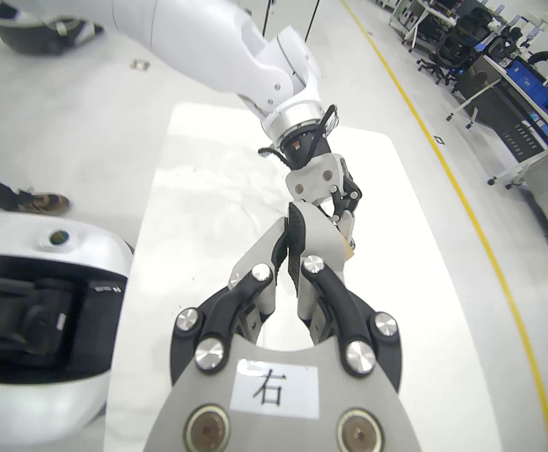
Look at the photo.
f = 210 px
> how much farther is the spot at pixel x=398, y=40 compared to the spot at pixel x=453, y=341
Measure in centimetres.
about 333.3 cm
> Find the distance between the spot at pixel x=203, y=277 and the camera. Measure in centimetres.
about 31.1 cm
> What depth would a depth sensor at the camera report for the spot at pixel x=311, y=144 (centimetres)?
about 23.3 cm
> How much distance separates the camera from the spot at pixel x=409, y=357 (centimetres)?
about 31.6 cm
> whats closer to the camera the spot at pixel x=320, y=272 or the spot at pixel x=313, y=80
the spot at pixel x=320, y=272
